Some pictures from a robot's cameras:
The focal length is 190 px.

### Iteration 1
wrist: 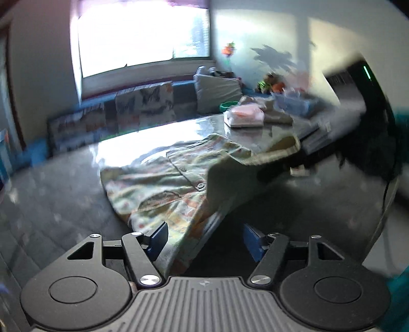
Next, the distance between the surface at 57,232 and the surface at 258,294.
About 0.349 m
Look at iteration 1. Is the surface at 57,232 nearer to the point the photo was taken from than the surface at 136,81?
Yes
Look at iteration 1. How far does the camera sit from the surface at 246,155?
About 0.432 m

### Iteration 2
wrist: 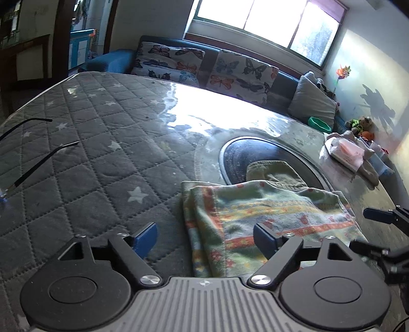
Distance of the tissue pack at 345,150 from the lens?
About 0.466 m
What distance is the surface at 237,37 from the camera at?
About 1.948 m
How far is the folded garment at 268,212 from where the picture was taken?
About 0.223 m
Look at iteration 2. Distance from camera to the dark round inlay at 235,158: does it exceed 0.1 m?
Yes
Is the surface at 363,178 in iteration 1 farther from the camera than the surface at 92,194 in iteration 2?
Yes
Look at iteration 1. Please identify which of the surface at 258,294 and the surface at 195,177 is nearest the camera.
The surface at 258,294
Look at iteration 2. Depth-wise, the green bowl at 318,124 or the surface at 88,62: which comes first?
The surface at 88,62
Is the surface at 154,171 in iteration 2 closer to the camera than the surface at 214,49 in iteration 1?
Yes
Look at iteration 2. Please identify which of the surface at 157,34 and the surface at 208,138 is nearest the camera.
The surface at 208,138
